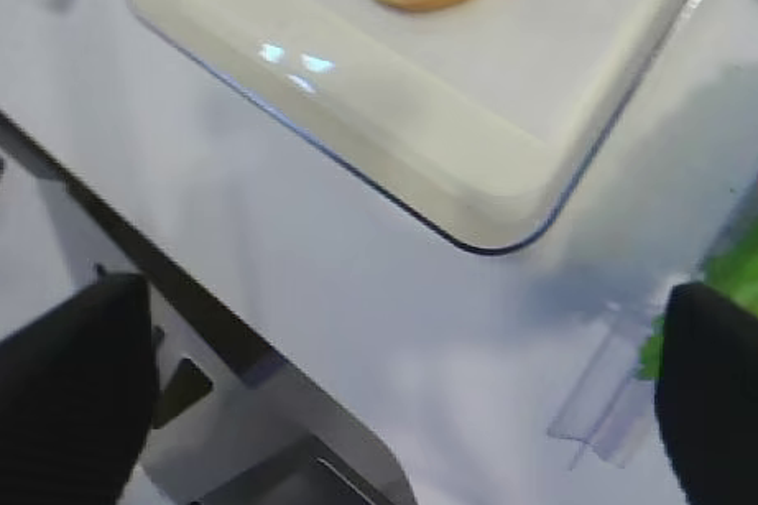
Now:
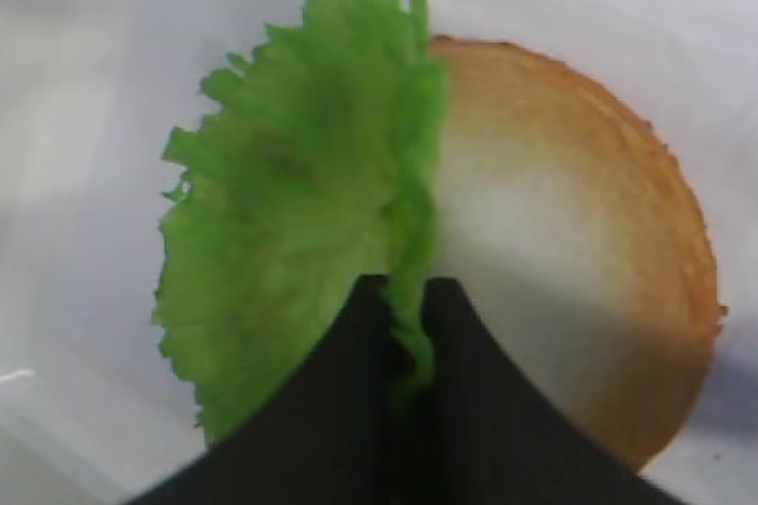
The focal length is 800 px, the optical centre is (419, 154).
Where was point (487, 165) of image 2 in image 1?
out of view
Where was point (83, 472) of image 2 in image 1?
[219, 35]
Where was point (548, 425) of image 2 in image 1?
on the gripper
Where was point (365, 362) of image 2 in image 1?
on the gripper
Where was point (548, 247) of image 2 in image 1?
out of view
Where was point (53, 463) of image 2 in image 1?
[204, 31]
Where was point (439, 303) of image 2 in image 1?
on the gripper
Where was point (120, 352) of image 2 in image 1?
out of view
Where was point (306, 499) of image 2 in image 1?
on the gripper
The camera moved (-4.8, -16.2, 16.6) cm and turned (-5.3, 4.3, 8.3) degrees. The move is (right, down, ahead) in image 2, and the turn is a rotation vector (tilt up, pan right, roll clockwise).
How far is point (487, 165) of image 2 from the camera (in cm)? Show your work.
Match in image 1: out of view, so can't triangulate
Depth by eye ≈ 14.5 cm
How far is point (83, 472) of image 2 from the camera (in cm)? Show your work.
Match in image 1: (219, 35)
Lens distortion: small
Corrected for the turn = (219, 35) rotated by (5.3, -4.3, -8.3) degrees = (129, -9)
Disparity in y = -9 − 472 = -481 px
Pixels from centre = -9 − 154 = -163 px
Depth = (focal length × move down − pixels from centre × move ahead) ÷ disparity = (800 × (-16.2) − (-163) × 16.6) ÷ (-481) = (-12960 − (-2705.8)) ÷ (-481) = -10254.2 ÷ (-481) = 21.3 cm
